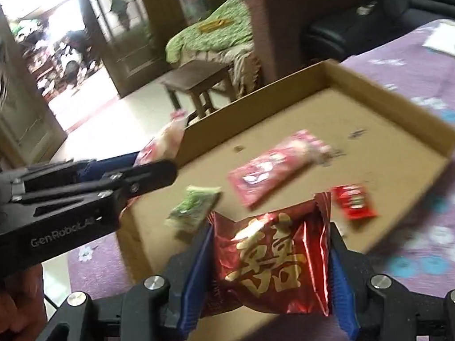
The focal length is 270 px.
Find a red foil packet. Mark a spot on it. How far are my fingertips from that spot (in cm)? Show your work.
Where the fingertips would meet: pixel (269, 233), depth ≈ 12.9 cm
Red foil packet: pixel (270, 258), depth ≈ 9.5 cm
Forward = object depth - fingertip depth = 9.5 - 12.9 = -3.4 cm
Right of the fingertips ≈ 0.0 cm
Down from the fingertips ≈ 0.0 cm
Total distance = sqrt(forward^2 + right^2 + down^2) = sqrt((-3.4)^2 + 0.0^2 + 0.0^2) = 3.4 cm
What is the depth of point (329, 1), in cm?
128.8
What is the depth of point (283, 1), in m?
1.157
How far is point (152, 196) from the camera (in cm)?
27.1
